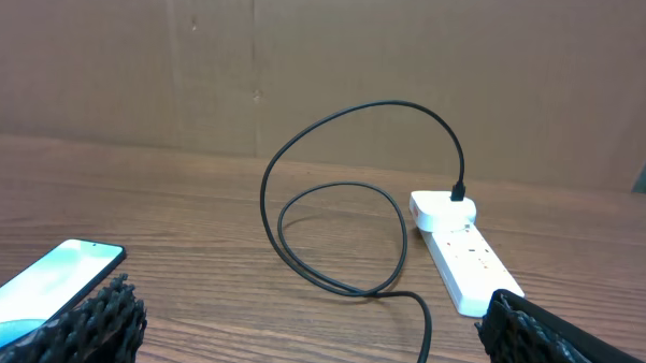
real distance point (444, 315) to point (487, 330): 0.260m
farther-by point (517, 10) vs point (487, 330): 0.405m
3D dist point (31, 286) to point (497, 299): 0.398m
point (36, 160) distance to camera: 0.574m
